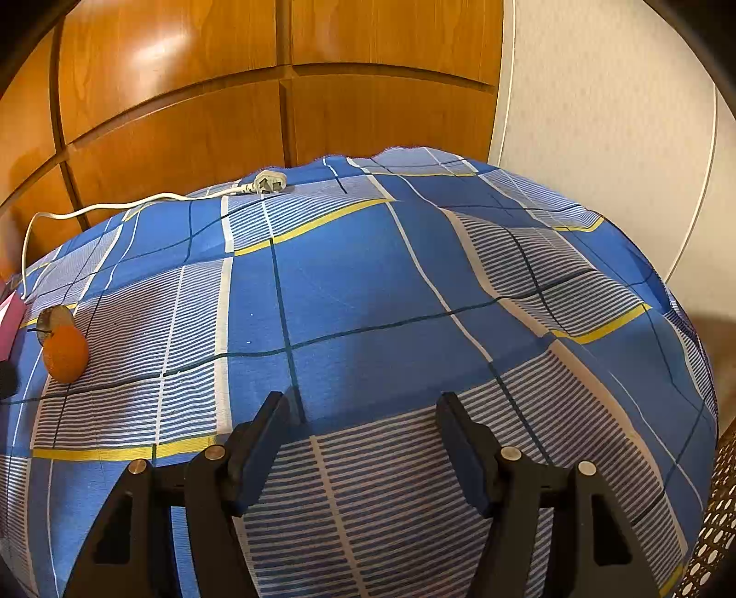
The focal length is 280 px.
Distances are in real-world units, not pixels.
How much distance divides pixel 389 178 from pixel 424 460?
0.318 metres

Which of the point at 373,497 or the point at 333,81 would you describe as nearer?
the point at 373,497

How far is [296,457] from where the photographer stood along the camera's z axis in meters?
0.102

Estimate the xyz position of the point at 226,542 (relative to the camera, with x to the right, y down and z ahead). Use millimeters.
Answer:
(-30, 49, 42)

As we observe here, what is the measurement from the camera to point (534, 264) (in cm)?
17.4

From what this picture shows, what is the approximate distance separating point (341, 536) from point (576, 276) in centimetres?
21.5

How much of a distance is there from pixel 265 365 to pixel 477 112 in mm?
558

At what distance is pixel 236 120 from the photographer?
29.7 cm

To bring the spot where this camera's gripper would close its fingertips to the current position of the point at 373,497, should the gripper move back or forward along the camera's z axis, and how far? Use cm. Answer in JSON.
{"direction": "back", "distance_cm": 3.8}

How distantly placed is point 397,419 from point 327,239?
140 mm

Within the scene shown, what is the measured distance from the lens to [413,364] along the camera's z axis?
13.6cm

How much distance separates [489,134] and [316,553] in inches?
25.25

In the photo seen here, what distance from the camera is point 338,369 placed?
13.5 cm

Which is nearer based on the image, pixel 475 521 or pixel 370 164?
pixel 475 521

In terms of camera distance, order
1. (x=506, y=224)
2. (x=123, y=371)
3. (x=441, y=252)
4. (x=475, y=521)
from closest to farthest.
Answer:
(x=475, y=521) → (x=123, y=371) → (x=441, y=252) → (x=506, y=224)

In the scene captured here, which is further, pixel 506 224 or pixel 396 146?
pixel 396 146

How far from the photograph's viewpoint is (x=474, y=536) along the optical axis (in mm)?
78

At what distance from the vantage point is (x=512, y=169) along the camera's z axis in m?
0.434

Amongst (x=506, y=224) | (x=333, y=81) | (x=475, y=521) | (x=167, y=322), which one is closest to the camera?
(x=475, y=521)

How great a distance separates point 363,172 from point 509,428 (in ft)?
1.098

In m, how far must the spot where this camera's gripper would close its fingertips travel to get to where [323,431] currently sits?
0.027

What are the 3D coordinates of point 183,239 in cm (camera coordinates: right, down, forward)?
(-17.1, -7.7, 22.4)

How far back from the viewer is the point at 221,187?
1.048 feet

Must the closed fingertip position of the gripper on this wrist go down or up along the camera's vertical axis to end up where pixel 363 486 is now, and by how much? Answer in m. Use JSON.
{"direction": "down", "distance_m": 0.027}

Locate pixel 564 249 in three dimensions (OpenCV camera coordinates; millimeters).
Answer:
(207, -72, 229)

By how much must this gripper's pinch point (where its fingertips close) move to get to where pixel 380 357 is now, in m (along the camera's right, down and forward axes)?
(0.008, -0.018, 0.010)

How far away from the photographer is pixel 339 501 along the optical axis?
0.090 meters
